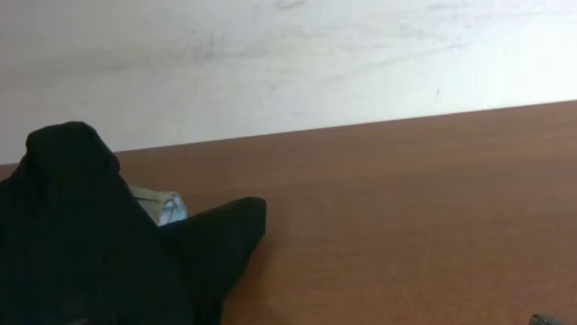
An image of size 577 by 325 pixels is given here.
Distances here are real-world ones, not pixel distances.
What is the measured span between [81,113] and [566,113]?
26.42 inches

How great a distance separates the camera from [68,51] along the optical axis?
0.612m

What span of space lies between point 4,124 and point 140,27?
268 millimetres

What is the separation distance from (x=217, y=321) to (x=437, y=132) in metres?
0.380

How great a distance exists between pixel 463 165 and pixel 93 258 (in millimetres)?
384

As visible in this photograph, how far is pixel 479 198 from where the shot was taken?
0.422 m

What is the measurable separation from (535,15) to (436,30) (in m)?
0.126

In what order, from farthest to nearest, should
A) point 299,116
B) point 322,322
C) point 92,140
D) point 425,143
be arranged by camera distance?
point 299,116 > point 425,143 > point 92,140 > point 322,322

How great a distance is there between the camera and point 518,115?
57.4cm

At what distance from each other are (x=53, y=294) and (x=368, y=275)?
0.225 m

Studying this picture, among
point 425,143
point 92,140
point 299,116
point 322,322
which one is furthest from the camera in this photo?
point 299,116

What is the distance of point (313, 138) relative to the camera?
2.007 ft

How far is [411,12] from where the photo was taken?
0.555 metres

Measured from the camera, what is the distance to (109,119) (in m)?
0.654

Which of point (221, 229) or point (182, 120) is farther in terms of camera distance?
point (182, 120)

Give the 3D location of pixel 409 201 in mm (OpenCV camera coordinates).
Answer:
(124, 40, 440)

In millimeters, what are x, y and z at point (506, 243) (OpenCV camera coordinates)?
(186, 69, 360)

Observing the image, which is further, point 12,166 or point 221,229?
point 12,166

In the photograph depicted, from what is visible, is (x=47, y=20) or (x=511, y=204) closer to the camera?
(x=511, y=204)

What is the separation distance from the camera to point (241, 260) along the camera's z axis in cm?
36.5

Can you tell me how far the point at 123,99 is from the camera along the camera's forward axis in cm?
63.8

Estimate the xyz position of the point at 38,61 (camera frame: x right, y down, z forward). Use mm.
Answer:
(-338, -136, 621)

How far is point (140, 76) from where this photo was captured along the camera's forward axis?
62.0 centimetres
